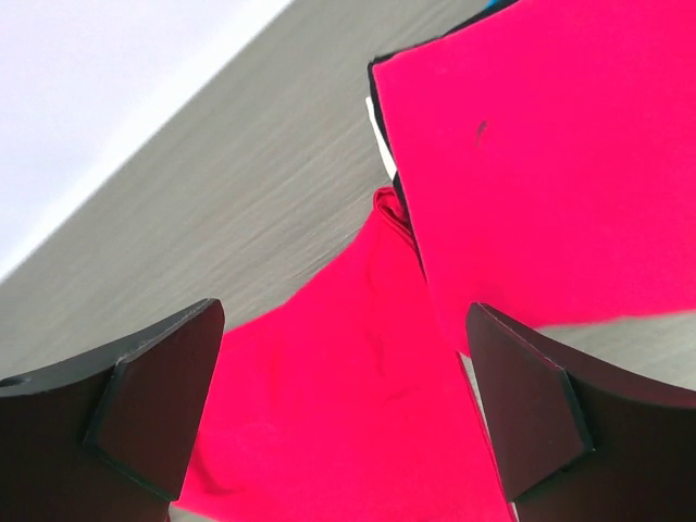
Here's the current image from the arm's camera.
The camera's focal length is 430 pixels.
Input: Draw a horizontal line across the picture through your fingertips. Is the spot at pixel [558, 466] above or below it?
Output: below
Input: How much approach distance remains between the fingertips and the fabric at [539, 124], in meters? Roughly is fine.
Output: 0.14 meters
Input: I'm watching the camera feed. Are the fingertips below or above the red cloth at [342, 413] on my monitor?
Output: above
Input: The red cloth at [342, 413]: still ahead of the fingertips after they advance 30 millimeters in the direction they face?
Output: yep
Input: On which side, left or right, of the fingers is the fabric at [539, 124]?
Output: right
